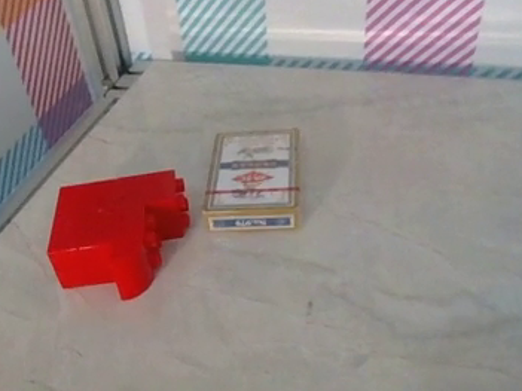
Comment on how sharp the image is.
The image is somewhat soft and grainy, so the fine print is hard to read.
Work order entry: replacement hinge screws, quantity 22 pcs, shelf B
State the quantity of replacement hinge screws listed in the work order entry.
The work order lists 22 pcs of replacement hinge screws.
How wide does the hand have to open to take the red block at 115,234?
Approximately 0.089 metres.
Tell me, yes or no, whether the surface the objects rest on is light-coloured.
Yes, it is light.
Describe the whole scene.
A red plastic toy block lies on its side on a pale, marbled surface, next to a small playing-card style box with a gold edge. Behind and to the left are white panels with striped patches in colours such as teal, pink and purple.
